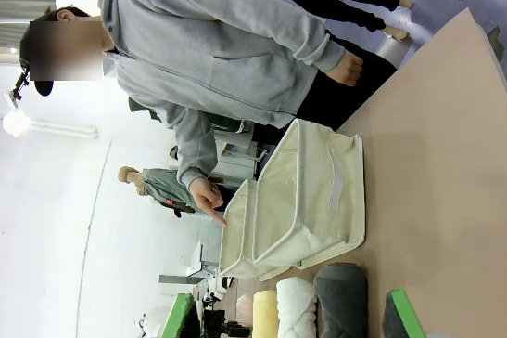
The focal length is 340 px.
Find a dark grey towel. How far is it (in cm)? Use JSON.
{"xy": [340, 284], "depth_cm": 50.7}
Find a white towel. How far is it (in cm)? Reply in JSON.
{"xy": [297, 299], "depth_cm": 64.0}
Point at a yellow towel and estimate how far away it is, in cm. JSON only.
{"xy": [264, 331], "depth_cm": 78.8}
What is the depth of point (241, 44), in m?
0.660
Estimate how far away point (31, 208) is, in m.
4.419
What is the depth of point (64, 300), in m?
4.097
